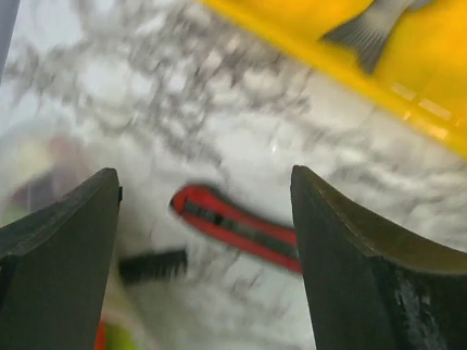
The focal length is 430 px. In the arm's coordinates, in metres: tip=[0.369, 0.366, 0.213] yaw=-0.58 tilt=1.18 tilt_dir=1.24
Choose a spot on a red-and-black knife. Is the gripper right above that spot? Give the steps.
Red-and-black knife: pixel (200, 205)
Where the gripper would land: (351, 201)
Offset right in the image ≈ -0.120 m
Offset up in the image ≈ 0.001 m
Image right, in the arm's axes = (cos(yaw), sin(yaw)) = (cos(-0.58), sin(-0.58)) = (0.836, -0.548)
Image up, in the arm's axes = (-sin(yaw), cos(yaw)) = (0.548, 0.836)
Move = offset right × image right + offset up × image up = -0.120 × (0.836, -0.548) + 0.001 × (0.548, 0.836) = (-0.100, 0.067) m
Target = tip + move = (0.369, 0.366) + (-0.100, 0.067) = (0.269, 0.433) m
Distance to move = √((-0.100)² + 0.067²) = 0.120 m
Lined up (within 0.02 m)? 0.120 ≥ 0.02, so no
